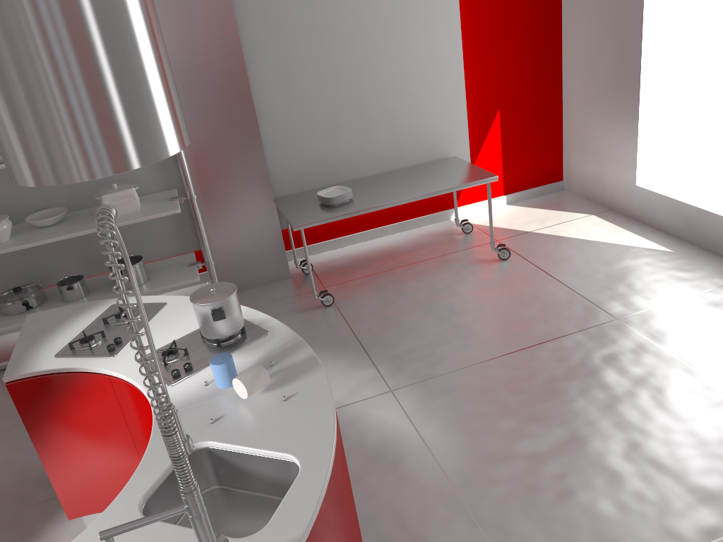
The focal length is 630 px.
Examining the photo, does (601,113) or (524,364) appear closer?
(524,364)

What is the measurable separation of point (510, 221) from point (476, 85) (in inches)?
47.8

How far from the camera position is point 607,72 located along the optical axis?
5.02m

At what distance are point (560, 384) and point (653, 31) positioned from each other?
286 cm

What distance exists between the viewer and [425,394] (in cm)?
346

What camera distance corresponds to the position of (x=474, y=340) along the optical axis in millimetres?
3887

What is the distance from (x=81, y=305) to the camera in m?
3.06

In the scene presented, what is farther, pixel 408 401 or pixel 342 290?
pixel 342 290

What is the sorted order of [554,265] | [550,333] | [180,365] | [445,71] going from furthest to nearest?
[445,71]
[554,265]
[550,333]
[180,365]

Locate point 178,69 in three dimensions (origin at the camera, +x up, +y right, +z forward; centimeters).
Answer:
(138, -125, 428)

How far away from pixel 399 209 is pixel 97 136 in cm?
377

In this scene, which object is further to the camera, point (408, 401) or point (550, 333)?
point (550, 333)

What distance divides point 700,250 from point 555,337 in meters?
1.57

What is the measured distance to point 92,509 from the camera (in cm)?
286

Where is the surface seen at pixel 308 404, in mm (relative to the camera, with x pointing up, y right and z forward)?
(-443, -174, 2073)

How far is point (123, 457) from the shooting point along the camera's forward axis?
270cm

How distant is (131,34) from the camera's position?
79.7 inches

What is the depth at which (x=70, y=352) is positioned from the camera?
2629 millimetres

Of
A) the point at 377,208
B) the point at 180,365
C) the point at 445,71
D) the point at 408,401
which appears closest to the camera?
the point at 180,365

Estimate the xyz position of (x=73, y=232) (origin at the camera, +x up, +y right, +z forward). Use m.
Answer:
(0.25, -1.84, 4.00)

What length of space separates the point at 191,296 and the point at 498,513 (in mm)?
1572

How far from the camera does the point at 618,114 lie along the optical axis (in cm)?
504

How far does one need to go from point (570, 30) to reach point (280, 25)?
2535mm
